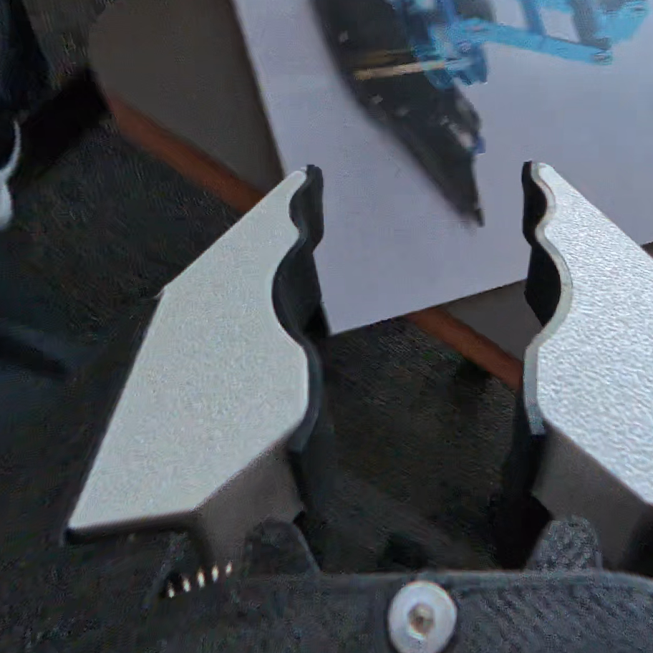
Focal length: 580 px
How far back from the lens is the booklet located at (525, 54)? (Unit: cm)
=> Somewhere near 20.4 centimetres.
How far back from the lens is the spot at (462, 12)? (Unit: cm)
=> It's 20.4 centimetres away.
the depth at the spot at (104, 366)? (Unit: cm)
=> It's 9.0 centimetres away.
